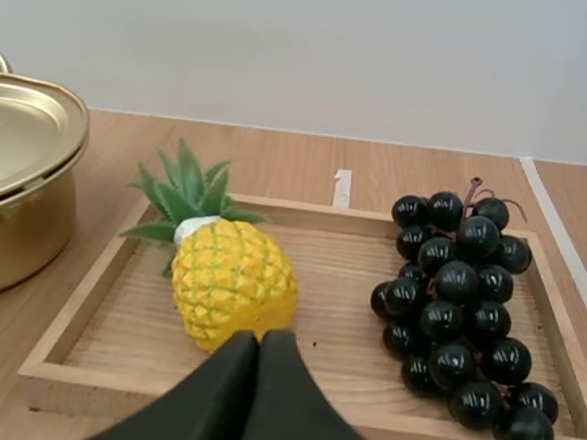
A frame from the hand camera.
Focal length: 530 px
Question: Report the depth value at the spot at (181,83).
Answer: About 47.3cm.

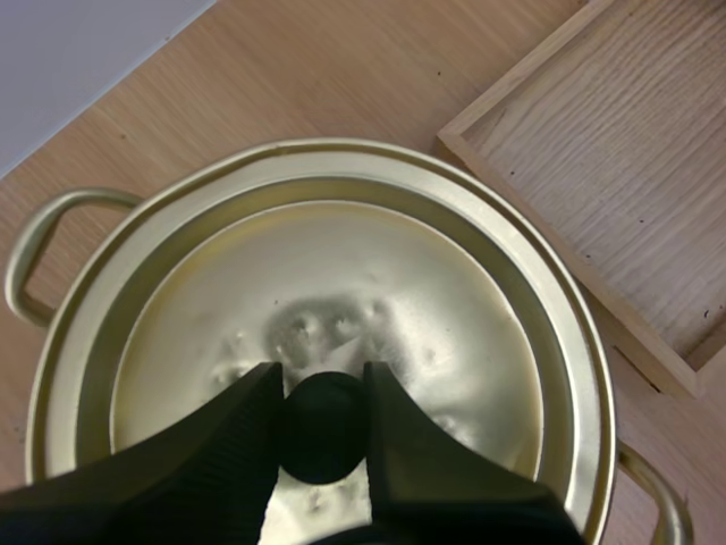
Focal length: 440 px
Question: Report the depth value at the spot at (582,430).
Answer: About 13.3cm.

